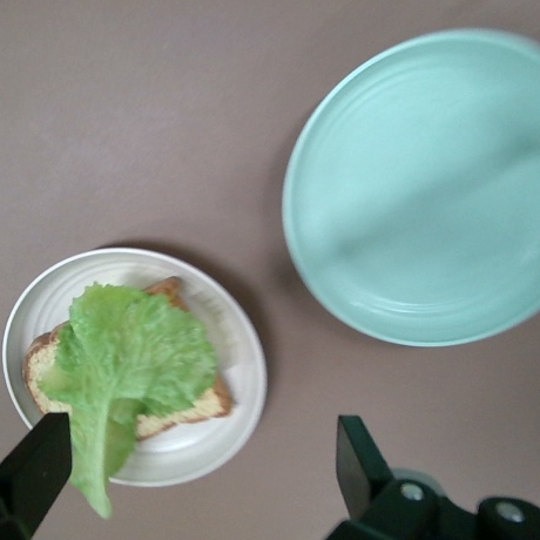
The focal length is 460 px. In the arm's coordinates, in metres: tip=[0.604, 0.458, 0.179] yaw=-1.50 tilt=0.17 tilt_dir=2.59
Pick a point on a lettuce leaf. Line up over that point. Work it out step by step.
Lettuce leaf: at (135, 355)
Going straight down, the gripper lands at: (245, 281)
Gap right in the image ≈ -0.072 m
Gap up in the image ≈ -0.041 m
Image right, in the arm's axes = (cos(yaw), sin(yaw)) = (cos(-1.50), sin(-1.50)) = (0.071, -0.997)
Image up, in the arm's axes = (-sin(yaw), cos(yaw)) = (0.997, 0.071)
Move = gap right × image right + gap up × image up = -0.072 × (0.071, -0.997) + (-0.041) × (0.997, 0.071) = (-0.046, 0.069) m
New position = tip + move = (0.604, 0.458) + (-0.046, 0.069) = (0.558, 0.527) m
Distance to move = √((-0.046)² + 0.069²) = 0.083 m
Lined up already (within 0.02 m)? 0.083 ≥ 0.02, so no
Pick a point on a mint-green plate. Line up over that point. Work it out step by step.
Mint-green plate: at (445, 190)
Going straight down, the gripper lands at: (245, 281)
Gap right in the image ≈ 0.135 m
Gap up in the image ≈ 0.067 m
Image right, in the arm's axes = (cos(yaw), sin(yaw)) = (cos(-1.50), sin(-1.50)) = (0.071, -0.997)
Image up, in the arm's axes = (-sin(yaw), cos(yaw)) = (0.997, 0.071)
Move = gap right × image right + gap up × image up = 0.135 × (0.071, -0.997) + 0.067 × (0.997, 0.071) = (0.076, -0.130) m
New position = tip + move = (0.604, 0.458) + (0.076, -0.130) = (0.680, 0.328) m
Distance to move = √(0.076² + (-0.130)²) = 0.151 m
Lined up already (within 0.02 m)? 0.151 ≥ 0.02, so no
